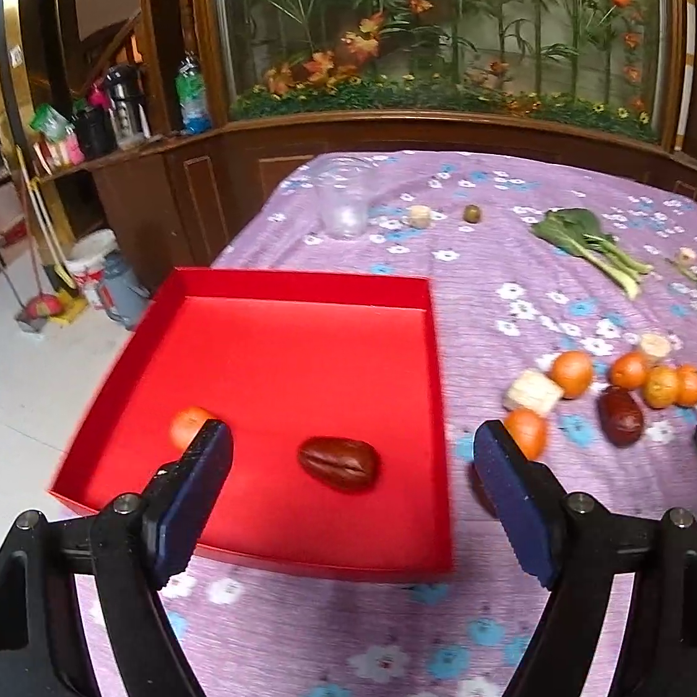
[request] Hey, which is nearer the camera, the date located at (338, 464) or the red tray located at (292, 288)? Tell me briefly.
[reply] The date, by the look of it.
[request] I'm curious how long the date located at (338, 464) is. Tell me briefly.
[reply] I'd guess 47 millimetres.
